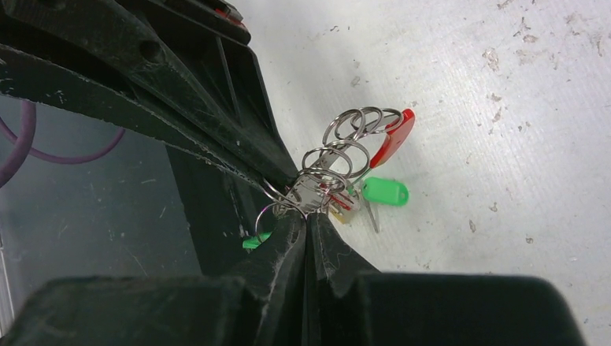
how far is pixel <528, 262> from pixel <319, 67> in real life
Give it in millimeters.
=> About 264mm.
Camera-to-pixel <319, 67> range? Give it in millimeters.
=> About 358mm.
How far is pixel <145, 98> away from pixel <166, 117>? Give it in millimeters.
=> About 11mm.
Is pixel <346, 97> farther from the camera than pixel <194, 190>, or is it the other way around?
=> Pixel <194, 190>.
Is pixel <194, 213> less than 200mm out from the lens? (Y/N)
=> N.
Pixel <166, 117> or pixel <528, 262>: which one is nearer the camera?
=> Pixel <166, 117>.
Checking: how far is pixel <145, 98> from my camera right now? Give it in millimeters.
=> About 141mm.
